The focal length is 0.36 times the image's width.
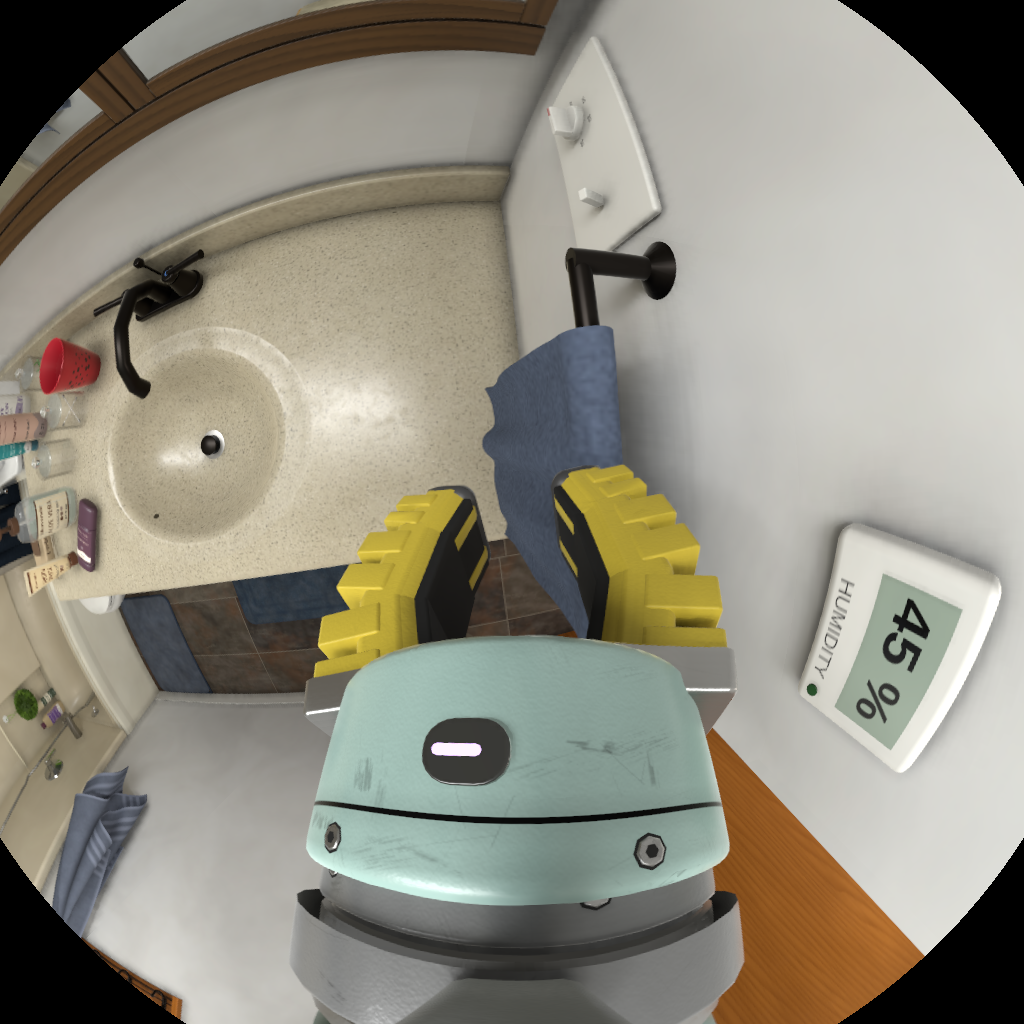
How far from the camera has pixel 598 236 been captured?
22.1 cm

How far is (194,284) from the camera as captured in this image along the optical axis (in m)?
0.35

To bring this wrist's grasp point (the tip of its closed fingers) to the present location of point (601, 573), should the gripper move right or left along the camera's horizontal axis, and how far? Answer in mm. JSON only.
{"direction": "right", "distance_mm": 17}

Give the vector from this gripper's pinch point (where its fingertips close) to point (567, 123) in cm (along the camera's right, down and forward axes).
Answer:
(4.4, -32.9, 5.8)

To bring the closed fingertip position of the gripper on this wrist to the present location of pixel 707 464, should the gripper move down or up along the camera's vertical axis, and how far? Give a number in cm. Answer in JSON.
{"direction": "up", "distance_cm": 3.4}

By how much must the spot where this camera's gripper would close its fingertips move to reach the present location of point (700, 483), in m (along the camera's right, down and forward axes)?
(0.108, -0.024, 0.077)

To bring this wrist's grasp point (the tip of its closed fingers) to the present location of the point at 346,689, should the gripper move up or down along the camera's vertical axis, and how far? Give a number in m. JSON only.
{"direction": "down", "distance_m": 0.023}

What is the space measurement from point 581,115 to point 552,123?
2.6 centimetres

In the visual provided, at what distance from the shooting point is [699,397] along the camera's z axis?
0.18 metres

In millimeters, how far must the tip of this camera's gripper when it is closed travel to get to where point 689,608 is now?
65

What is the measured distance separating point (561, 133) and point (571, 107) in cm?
3.1

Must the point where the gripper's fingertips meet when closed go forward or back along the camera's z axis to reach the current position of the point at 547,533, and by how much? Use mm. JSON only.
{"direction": "forward", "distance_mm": 148}

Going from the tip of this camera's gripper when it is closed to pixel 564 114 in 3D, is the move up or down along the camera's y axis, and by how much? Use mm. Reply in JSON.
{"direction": "up", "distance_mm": 341}

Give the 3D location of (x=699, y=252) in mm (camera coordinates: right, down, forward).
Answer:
(101, -139, 143)

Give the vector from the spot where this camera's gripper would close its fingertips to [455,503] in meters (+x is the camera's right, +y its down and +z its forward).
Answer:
(-0.020, -0.010, -0.007)

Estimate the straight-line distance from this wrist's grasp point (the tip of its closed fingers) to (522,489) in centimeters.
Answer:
22.4

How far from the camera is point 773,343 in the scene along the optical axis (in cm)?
12.1

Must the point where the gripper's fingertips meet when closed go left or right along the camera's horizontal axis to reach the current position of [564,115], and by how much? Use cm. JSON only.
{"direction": "right", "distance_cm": 4.2}

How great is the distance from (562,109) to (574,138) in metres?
0.03

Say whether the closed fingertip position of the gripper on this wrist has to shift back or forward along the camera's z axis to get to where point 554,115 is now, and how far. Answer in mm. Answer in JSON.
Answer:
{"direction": "forward", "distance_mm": 54}
